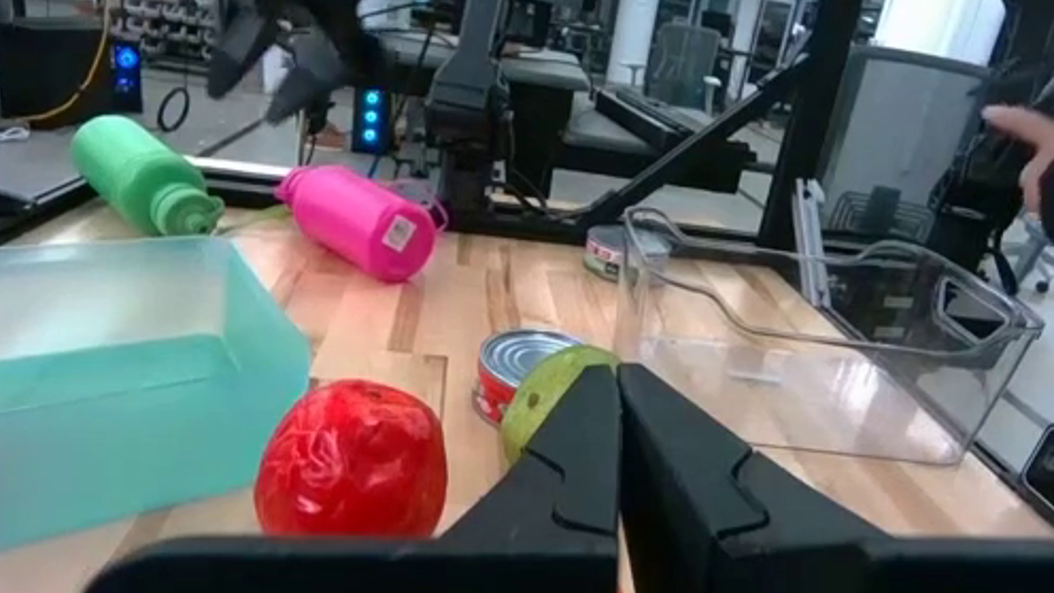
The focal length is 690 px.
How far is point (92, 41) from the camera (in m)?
3.574
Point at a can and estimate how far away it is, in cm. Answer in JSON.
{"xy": [517, 349], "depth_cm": 44.5}
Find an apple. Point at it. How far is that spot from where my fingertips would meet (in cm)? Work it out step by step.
Where the fingertips would meet: pixel (618, 391), depth ≈ 11.0 cm
Apple: pixel (351, 479), depth ≈ 26.9 cm
Ahead = object depth - fingertip depth = 26.9 - 11.0 = 15.9 cm
Right of the fingertips ≈ -8.9 cm
Down from the fingertips ≈ 6.2 cm
Straight-line distance = √(ahead² + right² + down²) = √(15.9² + (-8.9)² + 6.2²) = 19.2 cm
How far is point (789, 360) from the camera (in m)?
0.430
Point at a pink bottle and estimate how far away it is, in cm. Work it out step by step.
Location: (351, 213)
Opposite edges: (336, 251), (376, 184)
Apparent size = √((376 - 336)² + (251 - 184)²) = 78 px
True size ≈ 6.9 cm
Distance = focal length × true size / apparent size = 690 × 6.9 / 78 = 61.0 cm
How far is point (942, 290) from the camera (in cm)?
56.5
